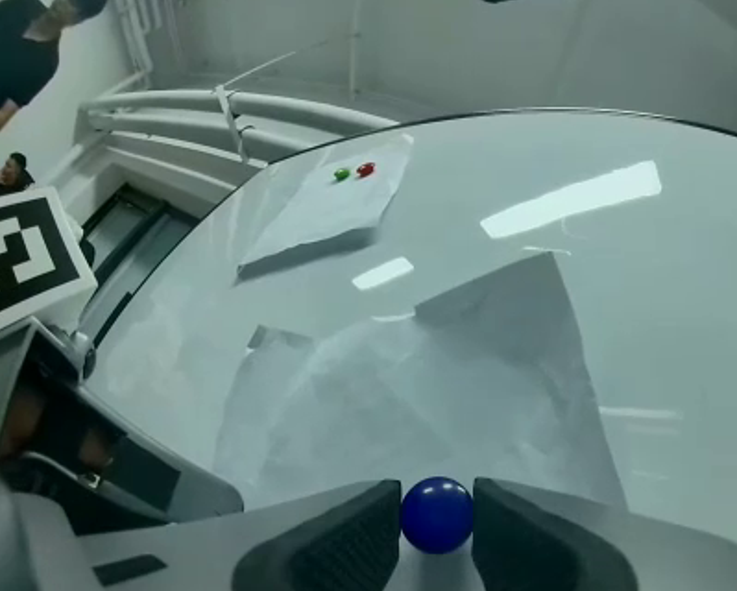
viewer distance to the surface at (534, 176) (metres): 0.238
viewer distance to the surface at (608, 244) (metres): 0.147
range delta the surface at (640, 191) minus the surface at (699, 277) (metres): 0.069
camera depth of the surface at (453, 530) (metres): 0.081
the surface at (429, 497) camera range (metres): 0.089
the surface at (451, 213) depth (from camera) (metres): 0.246
